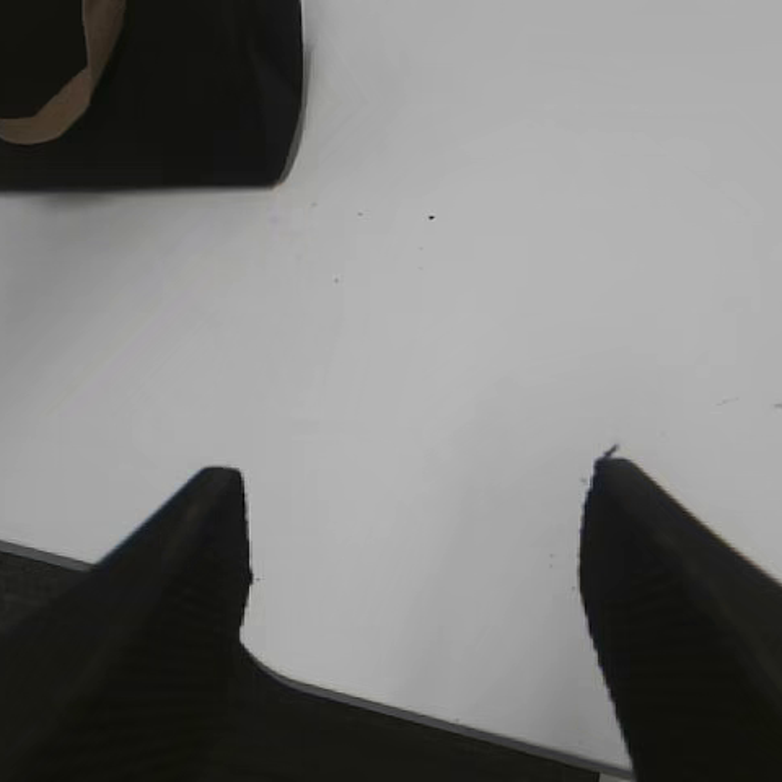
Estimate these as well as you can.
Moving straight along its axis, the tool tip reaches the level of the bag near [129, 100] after 37.0 cm.
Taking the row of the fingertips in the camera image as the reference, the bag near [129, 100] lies above it.
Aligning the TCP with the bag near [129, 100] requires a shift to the left.
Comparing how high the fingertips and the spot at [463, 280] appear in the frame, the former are lower.
